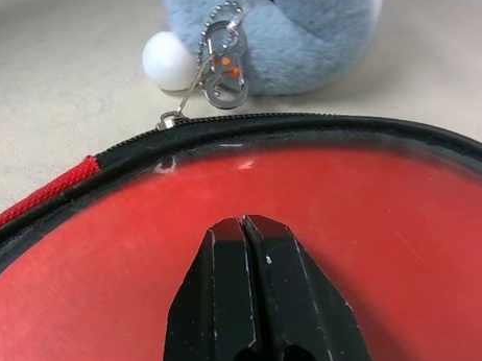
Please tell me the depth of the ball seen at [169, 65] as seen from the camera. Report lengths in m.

Roughly 0.148 m.

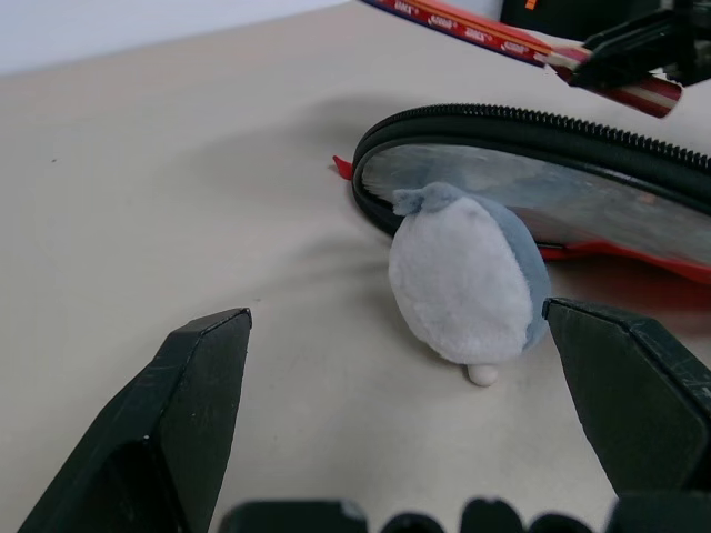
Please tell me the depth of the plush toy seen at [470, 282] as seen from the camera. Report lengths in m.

Roughly 0.159 m.

